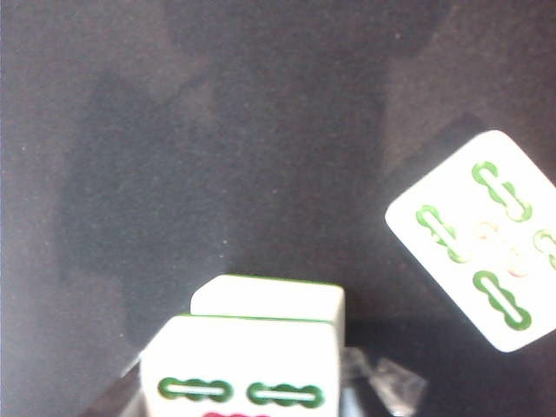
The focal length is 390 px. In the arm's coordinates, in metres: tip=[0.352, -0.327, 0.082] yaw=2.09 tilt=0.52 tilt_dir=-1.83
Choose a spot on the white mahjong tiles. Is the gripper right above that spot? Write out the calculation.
White mahjong tiles: at (475, 238)
Where the gripper would land: (246, 367)
Error right in the image ≈ 0.048 m
Error up in the image ≈ 0.032 m
Image right, in the arm's axes = (cos(yaw), sin(yaw)) = (cos(2.09), sin(2.09)) = (-0.496, 0.868)
Image up, in the arm's axes = (-sin(yaw), cos(yaw)) = (-0.868, -0.496)
Move = error right * image right + error up * image up = 0.048 * (-0.496, 0.868) + 0.032 * (-0.868, -0.496) = (-0.052, 0.026) m
Target = tip + move = (0.352, -0.327) + (-0.052, 0.026) = (0.300, -0.301) m
Distance to move = sqrt((-0.052)^2 + 0.026^2) = 0.058 m
Lined up (within 0.02 m)? 0.058 >= 0.02, so no
